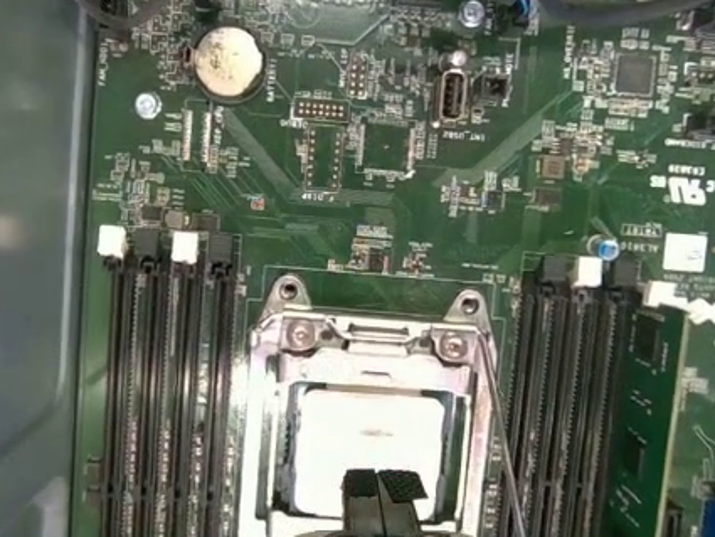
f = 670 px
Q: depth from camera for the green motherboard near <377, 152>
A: 20.5 centimeters
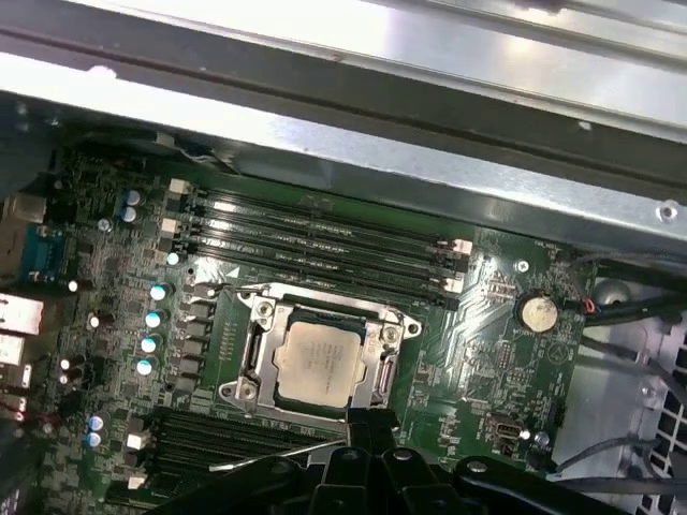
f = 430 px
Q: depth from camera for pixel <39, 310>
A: 20.6 centimeters
